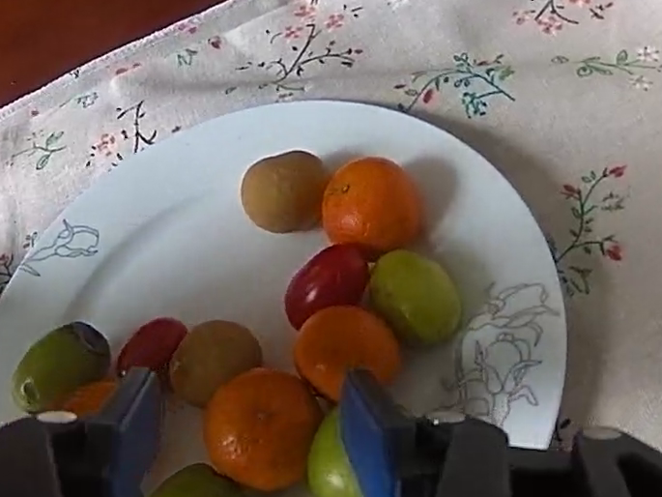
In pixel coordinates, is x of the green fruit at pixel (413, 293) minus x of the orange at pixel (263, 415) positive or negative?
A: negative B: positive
B
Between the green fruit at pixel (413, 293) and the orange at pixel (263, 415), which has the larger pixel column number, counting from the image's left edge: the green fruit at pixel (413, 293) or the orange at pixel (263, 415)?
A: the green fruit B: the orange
A
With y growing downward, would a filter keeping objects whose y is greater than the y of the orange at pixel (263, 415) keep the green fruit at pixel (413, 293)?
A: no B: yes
A
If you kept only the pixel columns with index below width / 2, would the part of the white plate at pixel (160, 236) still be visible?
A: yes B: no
A
